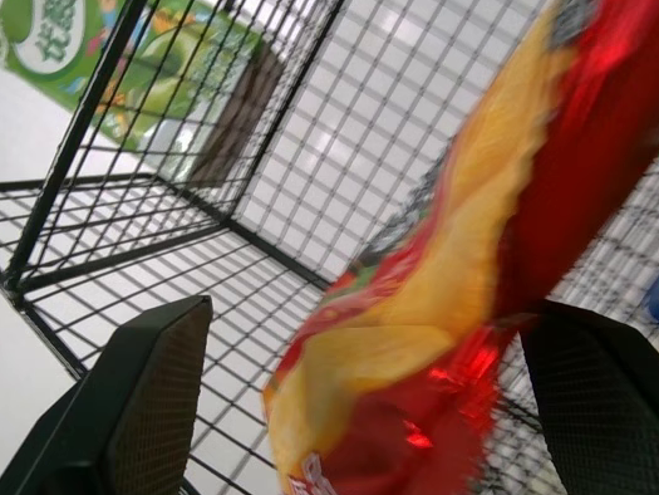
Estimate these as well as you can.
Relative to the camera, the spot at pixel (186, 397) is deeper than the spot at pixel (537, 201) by 2.1 cm.
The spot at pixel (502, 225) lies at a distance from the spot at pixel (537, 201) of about 0.5 cm.
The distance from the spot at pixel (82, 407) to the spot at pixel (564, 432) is 7.5 cm.
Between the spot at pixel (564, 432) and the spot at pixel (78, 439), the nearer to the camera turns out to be the spot at pixel (78, 439).
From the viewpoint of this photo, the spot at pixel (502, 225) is 6.9 cm away.
